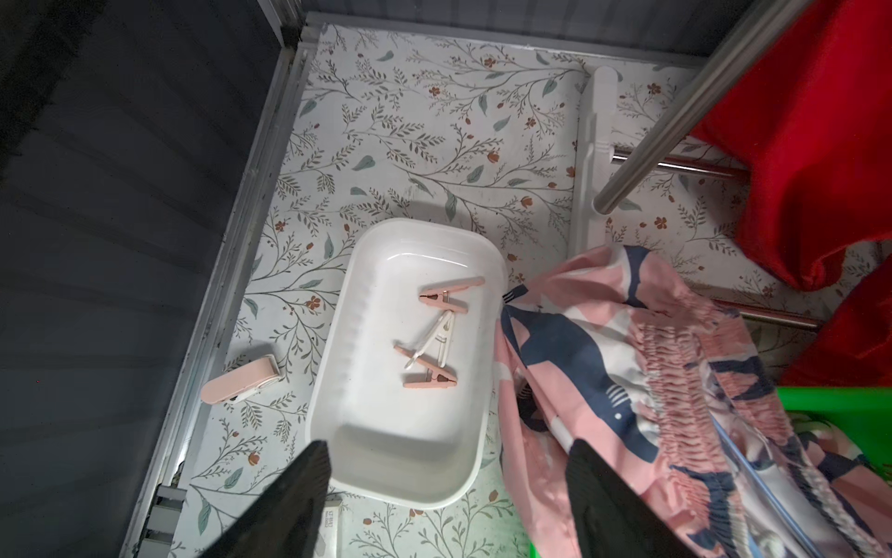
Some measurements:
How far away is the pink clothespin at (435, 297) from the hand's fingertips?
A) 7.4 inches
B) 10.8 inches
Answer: B
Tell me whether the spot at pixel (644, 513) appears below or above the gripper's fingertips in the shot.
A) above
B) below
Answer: B
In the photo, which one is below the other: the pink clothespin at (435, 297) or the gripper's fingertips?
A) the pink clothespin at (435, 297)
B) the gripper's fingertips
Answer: B
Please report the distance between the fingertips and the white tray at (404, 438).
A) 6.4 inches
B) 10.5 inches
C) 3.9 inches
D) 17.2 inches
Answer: B
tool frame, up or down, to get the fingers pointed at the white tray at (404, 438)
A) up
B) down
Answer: B
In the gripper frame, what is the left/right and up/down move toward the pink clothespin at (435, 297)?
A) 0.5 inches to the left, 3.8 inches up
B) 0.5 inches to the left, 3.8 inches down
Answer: B
